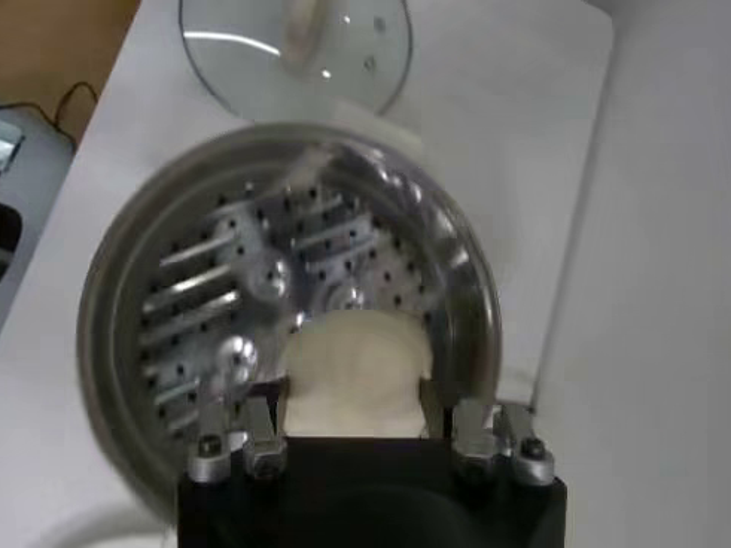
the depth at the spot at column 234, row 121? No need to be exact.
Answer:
Roughly 56 cm from the viewpoint.
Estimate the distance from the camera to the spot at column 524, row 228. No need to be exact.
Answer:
Looks like 64 cm.
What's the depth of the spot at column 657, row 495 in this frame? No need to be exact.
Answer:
Around 44 cm.
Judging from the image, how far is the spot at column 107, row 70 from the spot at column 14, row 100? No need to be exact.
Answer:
About 24 cm apart.
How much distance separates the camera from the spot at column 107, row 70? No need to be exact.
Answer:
Approximately 126 cm.
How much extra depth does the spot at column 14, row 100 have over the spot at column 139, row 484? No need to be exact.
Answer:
About 89 cm.
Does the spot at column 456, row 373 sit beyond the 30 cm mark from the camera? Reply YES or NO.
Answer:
YES
